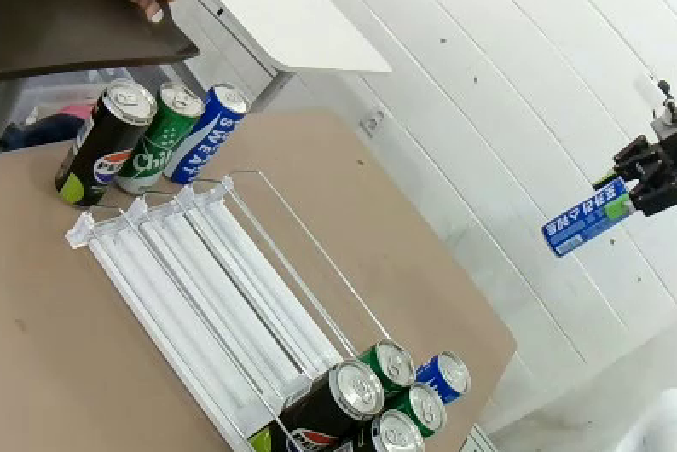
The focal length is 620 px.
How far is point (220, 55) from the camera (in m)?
2.375
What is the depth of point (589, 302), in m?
1.975
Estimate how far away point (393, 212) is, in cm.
108.3
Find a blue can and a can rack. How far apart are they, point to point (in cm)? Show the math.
Blue can: pixel (444, 372), depth ~ 63.4 cm
Can rack: pixel (224, 314), depth ~ 66.2 cm
Difference in the image plane ~ 24.1 cm
Depth difference = 66.2 - 63.4 = 2.8 cm
Distance = sqrt(difference in the image plane**2 + depth difference**2) = sqrt(24.1**2 + 2.8**2) = 24.3 cm
